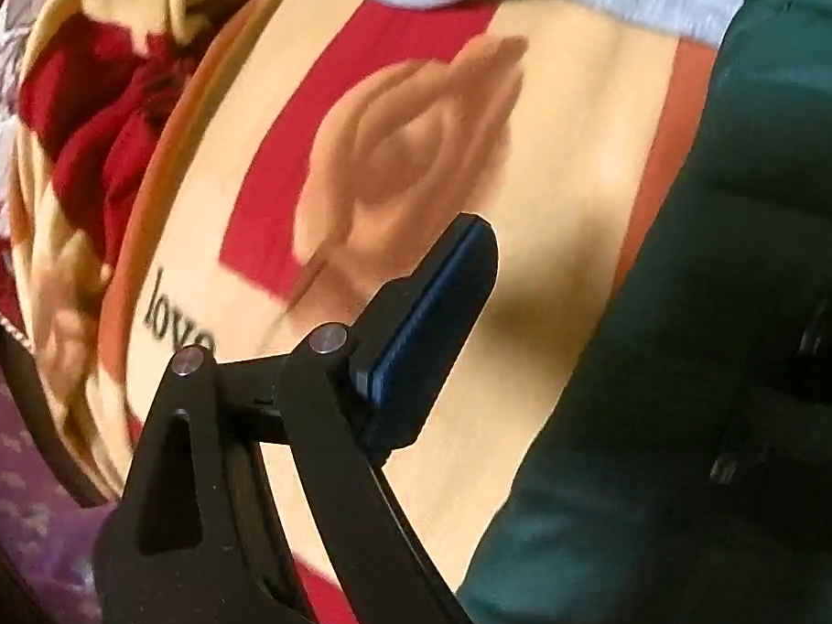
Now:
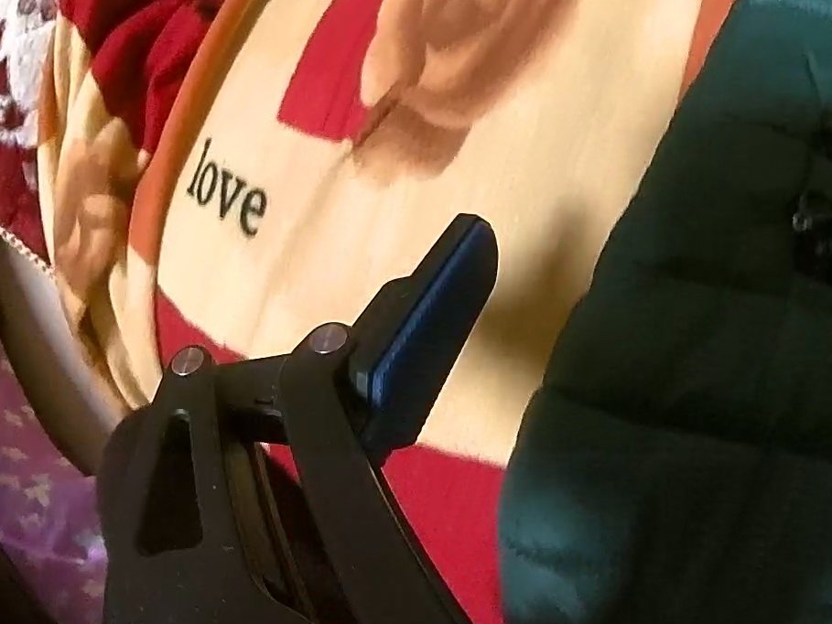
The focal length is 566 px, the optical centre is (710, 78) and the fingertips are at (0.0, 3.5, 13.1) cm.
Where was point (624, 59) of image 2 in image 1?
[556, 234]
